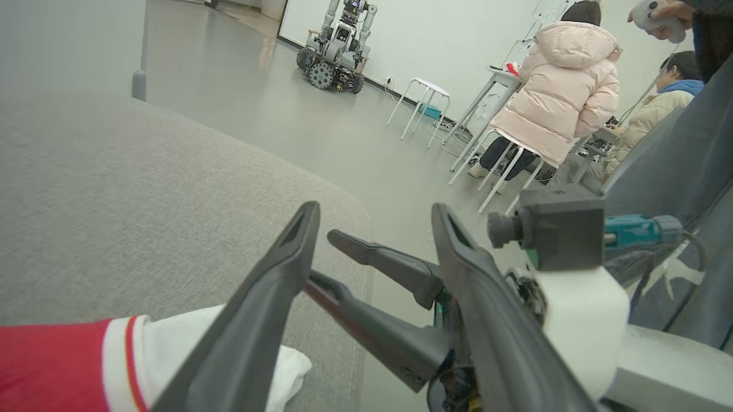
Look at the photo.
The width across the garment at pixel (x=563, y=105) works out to 0.6 m.
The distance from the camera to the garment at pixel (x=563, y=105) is 1.5 m.
